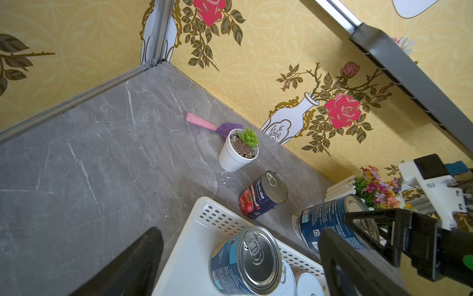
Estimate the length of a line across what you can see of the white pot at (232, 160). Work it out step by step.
Actual span ≈ 7.4 cm
Edge pixels: (225, 141), (246, 163)
Span in pixels = √((246 − 225)² + (163 − 141)²) = 30 px
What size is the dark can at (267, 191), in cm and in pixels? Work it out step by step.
Actual span ≈ 12.3 cm
Edge pixels: (242, 211), (283, 180)
Span in pixels = √((283 − 242)² + (211 − 180)²) = 51 px
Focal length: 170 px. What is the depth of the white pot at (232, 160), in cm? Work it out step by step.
Distance = focal length × actual span / span in pixels = 170 × 7.4 / 30 = 41.9 cm
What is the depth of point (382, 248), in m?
0.214
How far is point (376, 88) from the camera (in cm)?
50.9
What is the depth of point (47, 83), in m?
0.332
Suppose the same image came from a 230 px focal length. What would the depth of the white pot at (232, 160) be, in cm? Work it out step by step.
Distance = focal length × actual span / span in pixels = 230 × 7.4 / 30 = 56.7 cm
